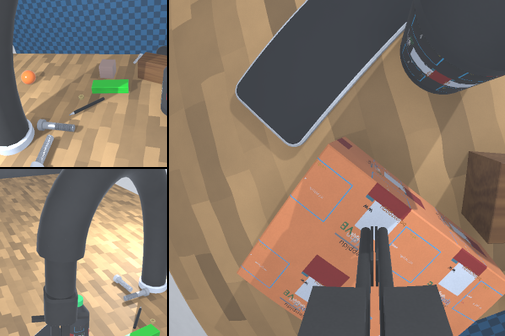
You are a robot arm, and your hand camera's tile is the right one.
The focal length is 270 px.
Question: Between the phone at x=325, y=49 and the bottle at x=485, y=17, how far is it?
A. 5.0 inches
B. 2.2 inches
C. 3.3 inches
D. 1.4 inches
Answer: A.

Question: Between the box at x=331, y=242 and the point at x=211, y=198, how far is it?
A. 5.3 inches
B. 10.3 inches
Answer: A.

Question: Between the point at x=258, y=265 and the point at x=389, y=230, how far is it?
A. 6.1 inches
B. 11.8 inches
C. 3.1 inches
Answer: C.

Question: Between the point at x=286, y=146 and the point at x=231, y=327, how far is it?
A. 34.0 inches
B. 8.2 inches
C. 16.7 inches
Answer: B.

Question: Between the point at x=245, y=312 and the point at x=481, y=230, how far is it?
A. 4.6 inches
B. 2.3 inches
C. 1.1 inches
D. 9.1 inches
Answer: D.

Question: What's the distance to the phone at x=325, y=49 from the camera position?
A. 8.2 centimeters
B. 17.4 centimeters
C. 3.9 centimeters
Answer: B.

